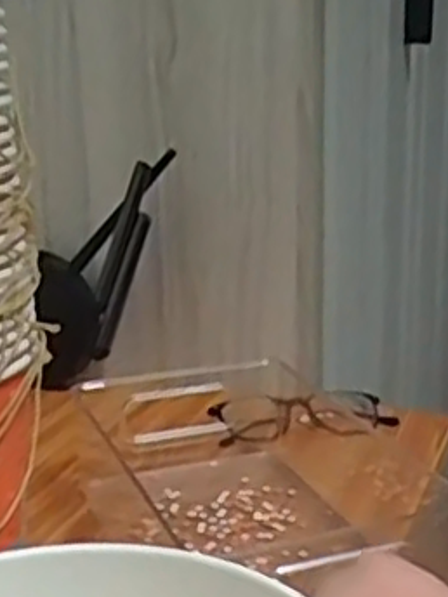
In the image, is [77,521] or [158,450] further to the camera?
[158,450]

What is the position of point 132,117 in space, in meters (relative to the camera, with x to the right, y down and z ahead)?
(-0.073, -0.145, 0.840)

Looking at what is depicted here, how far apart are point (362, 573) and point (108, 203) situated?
0.695m

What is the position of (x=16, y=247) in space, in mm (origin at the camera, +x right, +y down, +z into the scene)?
(-103, -24, 512)

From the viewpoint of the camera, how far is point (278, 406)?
30.45 inches

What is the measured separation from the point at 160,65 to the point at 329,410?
30.4 cm

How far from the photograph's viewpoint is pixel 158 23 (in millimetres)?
813

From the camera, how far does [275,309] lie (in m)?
0.844

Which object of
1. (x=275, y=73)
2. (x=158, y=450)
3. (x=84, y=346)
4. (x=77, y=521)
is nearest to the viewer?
(x=77, y=521)

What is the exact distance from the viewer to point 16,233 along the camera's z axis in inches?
20.08

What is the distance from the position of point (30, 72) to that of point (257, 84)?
19.4cm

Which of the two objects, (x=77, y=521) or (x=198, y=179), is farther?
(x=198, y=179)

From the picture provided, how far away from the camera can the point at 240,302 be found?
85.1 centimetres

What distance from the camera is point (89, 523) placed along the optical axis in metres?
0.641

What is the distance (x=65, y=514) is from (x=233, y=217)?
0.962 ft

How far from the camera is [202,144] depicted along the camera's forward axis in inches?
32.53

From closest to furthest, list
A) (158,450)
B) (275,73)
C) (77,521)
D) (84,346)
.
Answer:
(77,521)
(158,450)
(275,73)
(84,346)

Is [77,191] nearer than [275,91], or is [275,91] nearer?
[275,91]

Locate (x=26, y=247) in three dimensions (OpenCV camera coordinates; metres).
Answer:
(-0.101, -0.025, 0.528)

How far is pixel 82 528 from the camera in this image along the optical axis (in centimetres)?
64.1

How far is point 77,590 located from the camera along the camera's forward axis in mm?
317

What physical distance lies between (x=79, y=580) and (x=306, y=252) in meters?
0.544

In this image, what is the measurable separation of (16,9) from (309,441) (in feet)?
1.377
